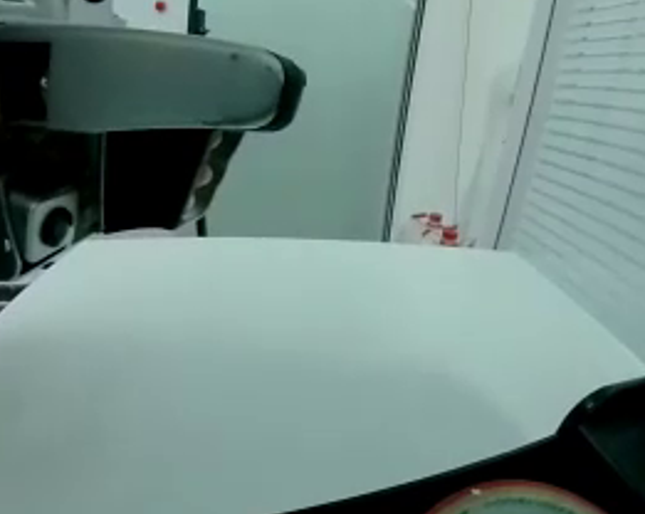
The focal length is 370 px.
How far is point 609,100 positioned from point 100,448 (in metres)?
0.564

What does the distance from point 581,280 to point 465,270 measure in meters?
0.145

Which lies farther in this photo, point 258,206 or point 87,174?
point 258,206

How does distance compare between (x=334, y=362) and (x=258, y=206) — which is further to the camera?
(x=258, y=206)

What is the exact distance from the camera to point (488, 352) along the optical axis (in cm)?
27.7

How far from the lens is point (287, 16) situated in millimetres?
1295

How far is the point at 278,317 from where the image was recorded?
32.3 centimetres

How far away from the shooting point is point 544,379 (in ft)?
0.799

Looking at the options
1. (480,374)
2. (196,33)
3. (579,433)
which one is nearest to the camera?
(579,433)

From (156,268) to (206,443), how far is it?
0.869 feet

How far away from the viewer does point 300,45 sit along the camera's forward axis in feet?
4.370

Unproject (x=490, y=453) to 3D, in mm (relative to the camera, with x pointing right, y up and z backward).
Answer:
(94, -112, -180)

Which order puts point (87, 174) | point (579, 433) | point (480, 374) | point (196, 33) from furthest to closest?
point (196, 33) > point (480, 374) > point (87, 174) > point (579, 433)

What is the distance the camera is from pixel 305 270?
414mm

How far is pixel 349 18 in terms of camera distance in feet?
4.194

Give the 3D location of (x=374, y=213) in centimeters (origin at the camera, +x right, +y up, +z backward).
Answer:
(20.8, 18.2, -155.7)

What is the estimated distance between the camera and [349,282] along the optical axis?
0.391 m

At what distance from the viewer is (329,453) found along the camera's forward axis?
0.615ft

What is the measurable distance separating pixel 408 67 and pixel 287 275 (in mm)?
1204

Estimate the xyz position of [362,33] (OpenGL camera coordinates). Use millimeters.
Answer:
(108, 801, -1293)

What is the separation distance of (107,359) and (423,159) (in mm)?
1462

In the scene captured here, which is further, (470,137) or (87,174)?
(470,137)

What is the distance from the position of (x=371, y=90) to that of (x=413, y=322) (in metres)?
1.249
